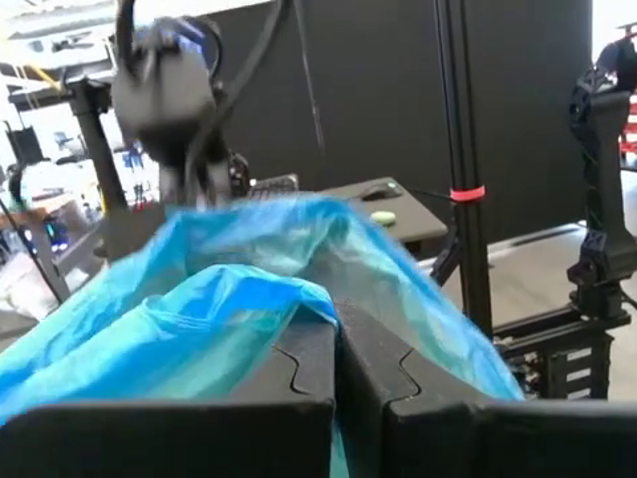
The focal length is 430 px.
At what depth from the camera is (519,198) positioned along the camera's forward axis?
9.459ft

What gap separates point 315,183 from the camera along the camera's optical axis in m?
2.45

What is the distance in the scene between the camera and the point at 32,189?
7.910 feet

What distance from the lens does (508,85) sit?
8.720ft

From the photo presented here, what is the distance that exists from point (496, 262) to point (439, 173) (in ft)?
2.47

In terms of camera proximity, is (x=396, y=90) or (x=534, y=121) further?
(x=534, y=121)

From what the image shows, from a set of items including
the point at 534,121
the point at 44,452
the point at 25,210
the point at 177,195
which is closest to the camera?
the point at 44,452

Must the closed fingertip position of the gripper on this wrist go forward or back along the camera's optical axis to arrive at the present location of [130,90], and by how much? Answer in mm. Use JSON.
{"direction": "forward", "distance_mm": 146}

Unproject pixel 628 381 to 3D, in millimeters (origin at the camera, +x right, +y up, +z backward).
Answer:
(1185, -547, -1691)

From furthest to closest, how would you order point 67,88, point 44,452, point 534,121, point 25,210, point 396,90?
point 534,121 > point 396,90 > point 25,210 > point 67,88 > point 44,452

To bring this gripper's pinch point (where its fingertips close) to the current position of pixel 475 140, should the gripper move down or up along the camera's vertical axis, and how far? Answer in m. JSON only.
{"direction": "up", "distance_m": 0.162}

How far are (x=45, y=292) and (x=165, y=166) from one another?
8.332 feet

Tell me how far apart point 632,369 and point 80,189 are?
2.92m

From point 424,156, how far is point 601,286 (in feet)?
5.90

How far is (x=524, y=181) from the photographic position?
2.85 m

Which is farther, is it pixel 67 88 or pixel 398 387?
pixel 67 88

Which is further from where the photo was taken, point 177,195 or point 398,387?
point 177,195

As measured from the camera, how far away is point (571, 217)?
296.5 cm

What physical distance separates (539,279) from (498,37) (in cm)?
142.6

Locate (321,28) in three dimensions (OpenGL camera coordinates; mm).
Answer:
(14, 1095, -2242)

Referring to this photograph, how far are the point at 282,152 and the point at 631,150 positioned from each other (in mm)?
3169

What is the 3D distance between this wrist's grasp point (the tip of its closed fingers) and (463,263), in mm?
621

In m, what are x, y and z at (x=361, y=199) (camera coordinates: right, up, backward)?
(0.130, 0.120, -1.331)

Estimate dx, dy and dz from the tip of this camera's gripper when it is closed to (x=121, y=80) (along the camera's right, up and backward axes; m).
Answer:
(-0.125, 0.117, -0.147)

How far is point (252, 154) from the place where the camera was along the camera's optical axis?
2.37 metres

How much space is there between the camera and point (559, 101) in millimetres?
2732

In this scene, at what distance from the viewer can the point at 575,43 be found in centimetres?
264.2
